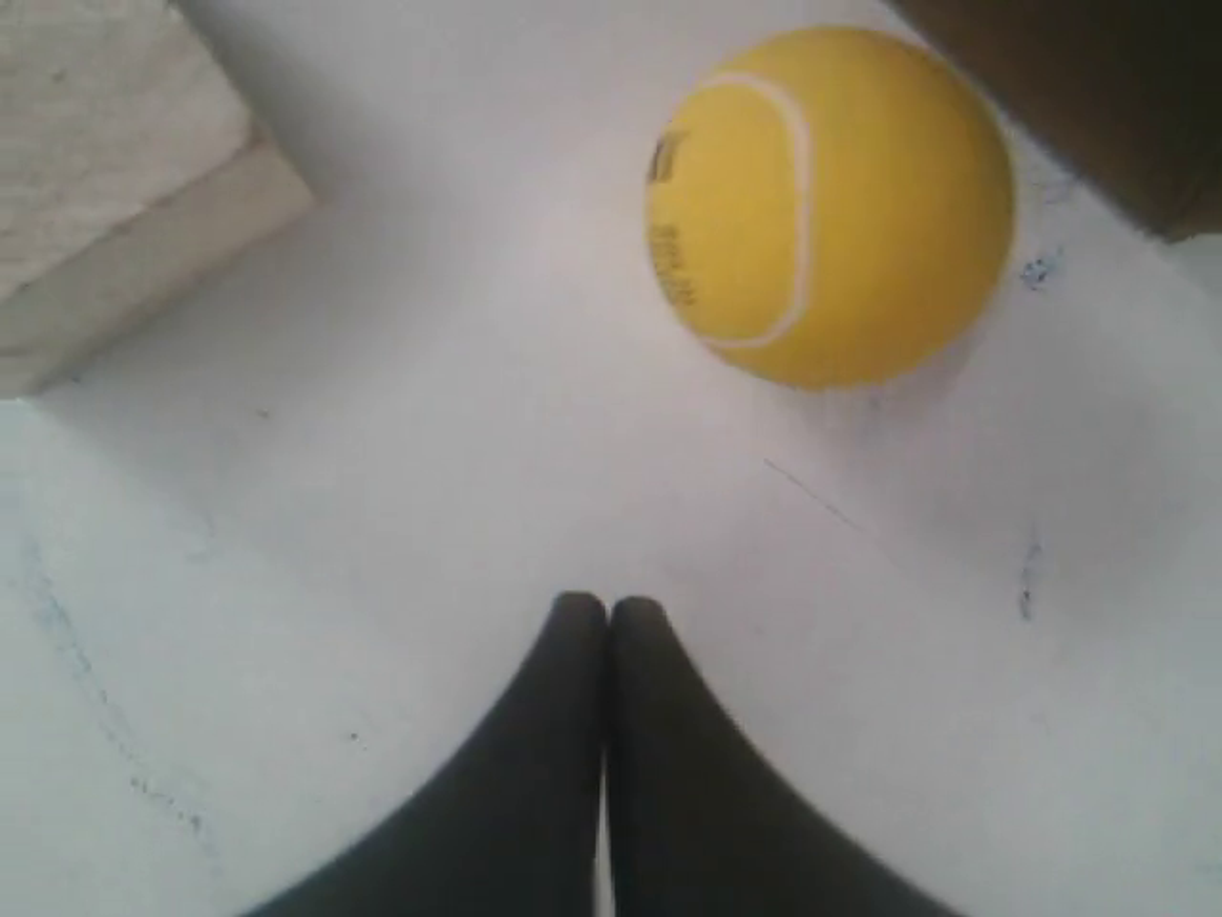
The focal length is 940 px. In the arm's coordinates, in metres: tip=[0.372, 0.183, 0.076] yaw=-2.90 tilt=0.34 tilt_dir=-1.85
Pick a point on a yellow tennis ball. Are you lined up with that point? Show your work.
Yellow tennis ball: at (829, 203)
Where the gripper would land: (540, 553)
Offset right in the picture ≈ 0.031 m
Offset up in the picture ≈ 0.060 m
Picture right, in the arm's axes = (cos(yaw), sin(yaw)) = (cos(-2.90), sin(-2.90)) = (-0.971, -0.239)
Picture up, in the arm's axes = (-sin(yaw), cos(yaw)) = (0.239, -0.971)
Move = offset right * picture right + offset up * picture up = 0.031 * (-0.971, -0.239) + 0.060 * (0.239, -0.971) = (-0.016, -0.066) m
New position = tip + move = (0.372, 0.183) + (-0.016, -0.066) = (0.356, 0.117) m
Length of the move = sqrt((-0.016)^2 + (-0.066)^2) = 0.068 m
Lined up (within 0.02 m)? 0.068 >= 0.02, so no
